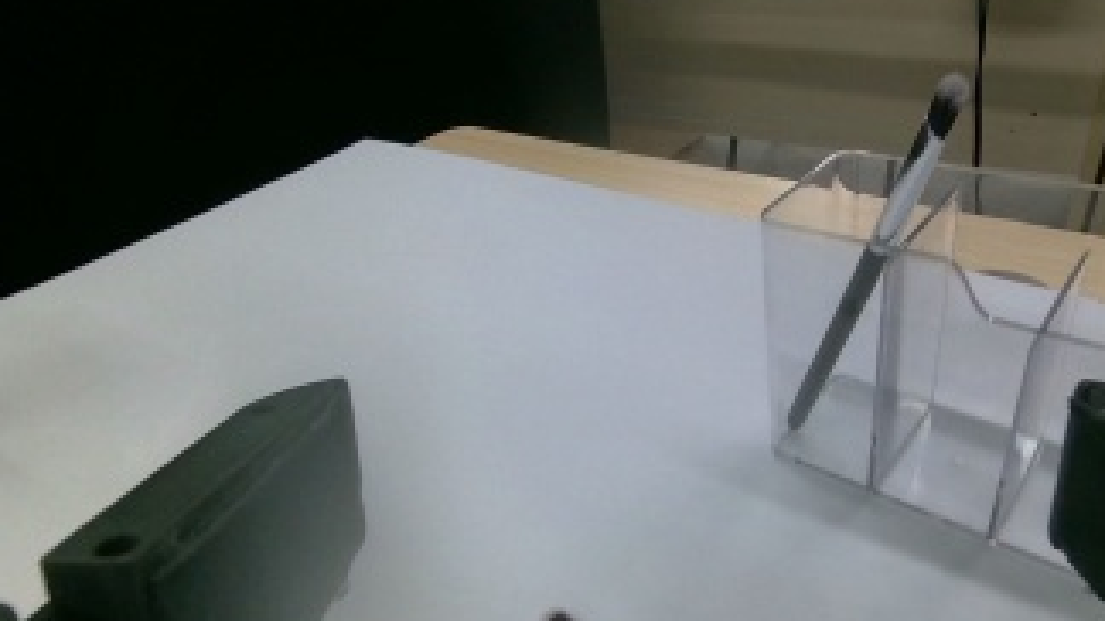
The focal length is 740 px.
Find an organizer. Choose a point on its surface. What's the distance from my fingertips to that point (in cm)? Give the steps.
Where the fingertips would meet: at (699, 399), depth ≈ 11.2 cm
Organizer: at (925, 428), depth ≈ 23.2 cm
Forward = object depth − fingertip depth = 23.2 − 11.2 = 12.0 cm
Right of the fingertips ≈ 8.1 cm
Down from the fingertips ≈ 1.6 cm
Straight-line distance = √(forward² + right² + down²) = √(12.0² + 8.1² + 1.6²) = 14.6 cm
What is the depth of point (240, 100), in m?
0.893
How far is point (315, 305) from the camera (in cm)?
43.1
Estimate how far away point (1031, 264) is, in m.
0.240
